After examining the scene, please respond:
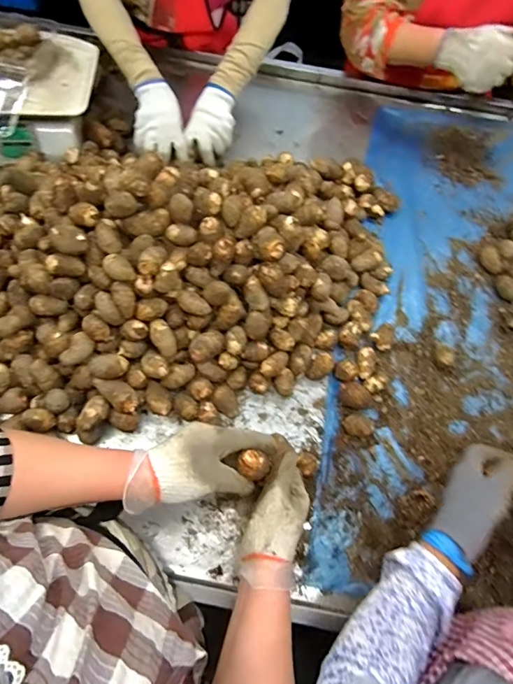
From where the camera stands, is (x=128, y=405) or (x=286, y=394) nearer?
(x=128, y=405)

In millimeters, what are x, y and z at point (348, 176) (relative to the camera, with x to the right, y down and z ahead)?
(180, -325, 801)

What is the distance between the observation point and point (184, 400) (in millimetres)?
626

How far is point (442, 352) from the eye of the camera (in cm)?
68.1

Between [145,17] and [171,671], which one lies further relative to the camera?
[145,17]

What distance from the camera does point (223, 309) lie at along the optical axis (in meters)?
0.612

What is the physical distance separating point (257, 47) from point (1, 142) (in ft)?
1.703

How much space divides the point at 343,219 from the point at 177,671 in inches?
27.33

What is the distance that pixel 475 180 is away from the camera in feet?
2.814

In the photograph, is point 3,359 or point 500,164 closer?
point 3,359

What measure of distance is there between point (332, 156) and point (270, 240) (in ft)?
1.205

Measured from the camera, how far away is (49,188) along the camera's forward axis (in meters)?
0.616

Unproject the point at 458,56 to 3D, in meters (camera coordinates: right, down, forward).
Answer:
(0.344, -0.486, 0.694)

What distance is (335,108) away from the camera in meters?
0.930

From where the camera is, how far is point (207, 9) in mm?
856

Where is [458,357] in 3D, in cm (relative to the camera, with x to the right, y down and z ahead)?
(34.8, 2.6, 70.1)

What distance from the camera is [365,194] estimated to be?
2.597 ft

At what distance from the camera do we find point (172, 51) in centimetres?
93.5

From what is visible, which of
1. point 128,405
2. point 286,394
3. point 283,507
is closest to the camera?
point 283,507

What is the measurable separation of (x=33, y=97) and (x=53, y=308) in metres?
0.423

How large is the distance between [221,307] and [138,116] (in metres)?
0.441

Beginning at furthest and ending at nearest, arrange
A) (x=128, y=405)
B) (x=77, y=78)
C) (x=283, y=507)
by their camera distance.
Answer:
(x=77, y=78)
(x=128, y=405)
(x=283, y=507)

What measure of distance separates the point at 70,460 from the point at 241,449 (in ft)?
0.577
